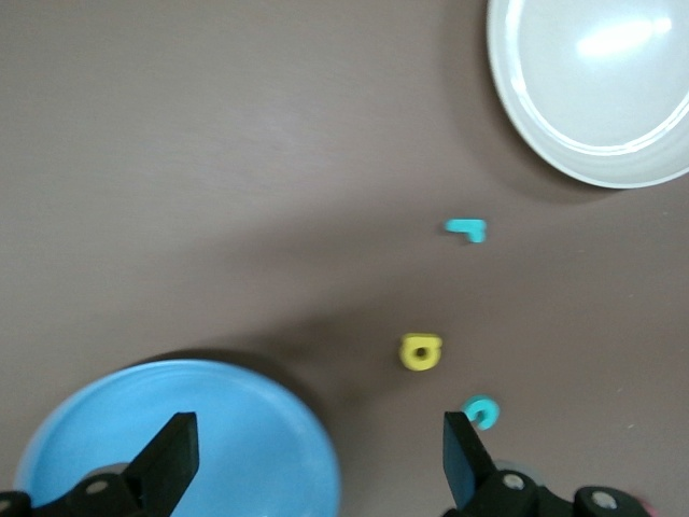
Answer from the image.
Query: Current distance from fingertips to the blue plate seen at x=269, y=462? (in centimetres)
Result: 16.0 cm
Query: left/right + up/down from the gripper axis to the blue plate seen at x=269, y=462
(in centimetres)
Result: left 4.5 cm, then down 9.1 cm
